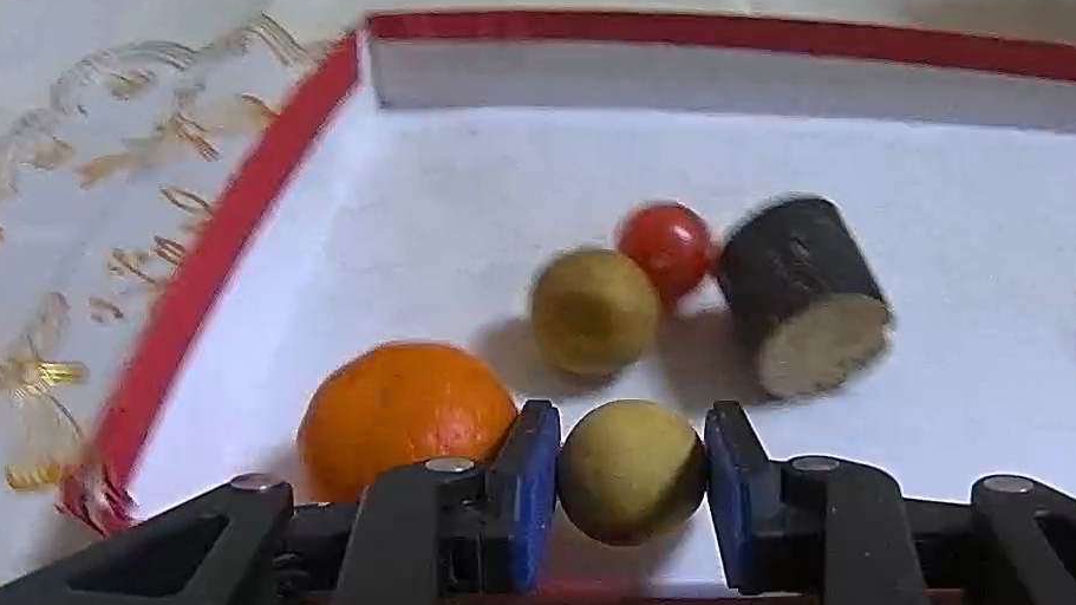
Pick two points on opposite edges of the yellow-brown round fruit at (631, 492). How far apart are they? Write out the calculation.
Real span ~ 2.4 cm
Edge pixels: (631, 399), (631, 546)
Apparent span = 546 - 399 = 147 px
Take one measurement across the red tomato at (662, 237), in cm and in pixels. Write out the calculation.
Real span ~ 2.4 cm
Edge pixels: (638, 208), (701, 285)
Apparent span = sqrt((701 - 638)**2 + (285 - 208)**2) = 99 px
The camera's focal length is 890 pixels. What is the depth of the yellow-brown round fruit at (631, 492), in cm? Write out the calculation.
Depth = focal length * real span / apparent span = 890 * 2.4 / 147 = 14.5 cm
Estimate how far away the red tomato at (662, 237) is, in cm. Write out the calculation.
Depth = focal length * real span / apparent span = 890 * 2.4 / 99 = 21.6 cm
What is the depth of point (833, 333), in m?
0.188
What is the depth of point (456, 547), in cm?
9.2
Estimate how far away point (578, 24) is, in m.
0.282
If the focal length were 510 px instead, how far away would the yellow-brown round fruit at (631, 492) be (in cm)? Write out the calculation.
Depth = focal length * real span / apparent span = 510 * 2.4 / 147 = 8.3 cm
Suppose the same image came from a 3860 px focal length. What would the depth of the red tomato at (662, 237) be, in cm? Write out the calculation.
Depth = focal length * real span / apparent span = 3860 * 2.4 / 99 = 93.6 cm
